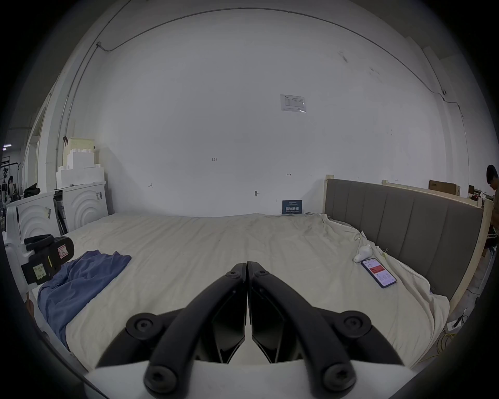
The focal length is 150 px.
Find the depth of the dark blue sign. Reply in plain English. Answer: From where the picture was taken, the dark blue sign is about 121.9 cm away.
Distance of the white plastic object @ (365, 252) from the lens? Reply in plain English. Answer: Along the camera's viewing axis, the white plastic object @ (365, 252) is 46.0 cm out.
